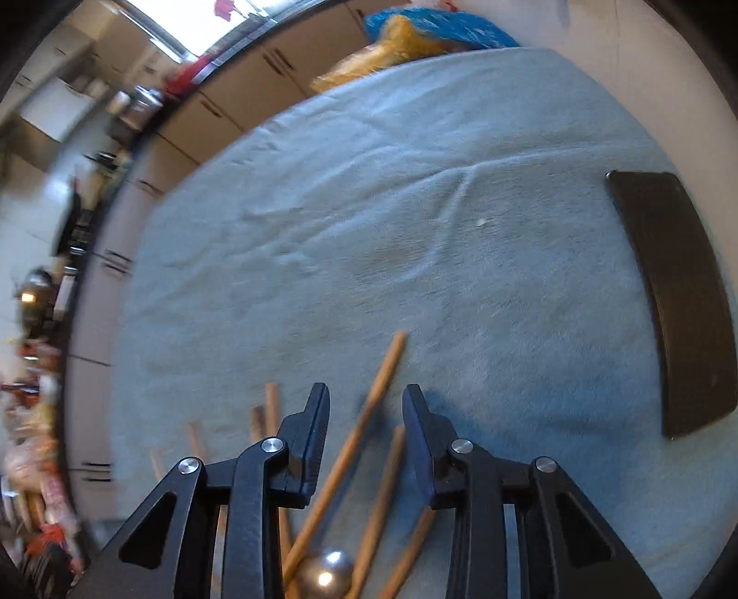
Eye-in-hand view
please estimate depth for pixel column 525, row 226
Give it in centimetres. 13.5 centimetres
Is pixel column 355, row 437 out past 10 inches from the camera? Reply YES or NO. NO
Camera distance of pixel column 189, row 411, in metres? 0.202 metres
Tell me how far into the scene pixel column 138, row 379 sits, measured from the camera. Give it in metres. 0.260 metres
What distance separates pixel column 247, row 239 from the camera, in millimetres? 226 millimetres
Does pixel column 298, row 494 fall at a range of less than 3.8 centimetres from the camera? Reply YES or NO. NO
